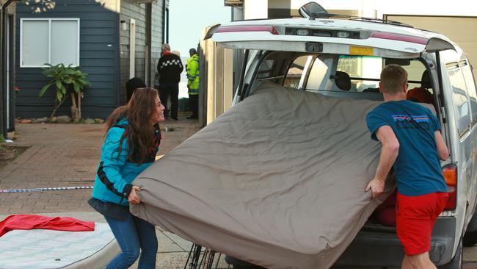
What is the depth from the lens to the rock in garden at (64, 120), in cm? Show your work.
Edges: (56, 119), (70, 119)
Physical size across the line of sight ~ 35.2 cm
Size in the image = 70 - 56 = 14 px
Focal length ~ 820 px
Distance from the camera = focal length * physical size / size in the image = 820 * 35.2 / 14 = 2061.7 cm
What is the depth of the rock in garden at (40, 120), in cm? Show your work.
Edges: (32, 121), (48, 119)
Physical size across the line of sight ~ 38.1 cm
Size in the image = sqrt((48 - 32)**2 + (121 - 119)**2) = 16 px
Distance from the camera = focal length * physical size / size in the image = 820 * 38.1 / 16 = 1952.6 cm
